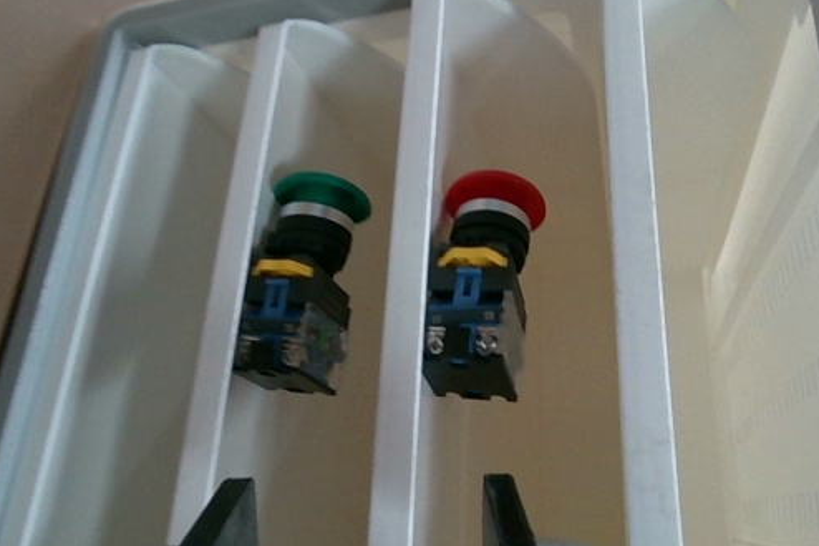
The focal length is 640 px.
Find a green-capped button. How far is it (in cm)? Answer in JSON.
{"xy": [304, 186], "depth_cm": 23.3}
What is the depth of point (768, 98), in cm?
27.4
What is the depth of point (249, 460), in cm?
21.4
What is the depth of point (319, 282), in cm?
22.0
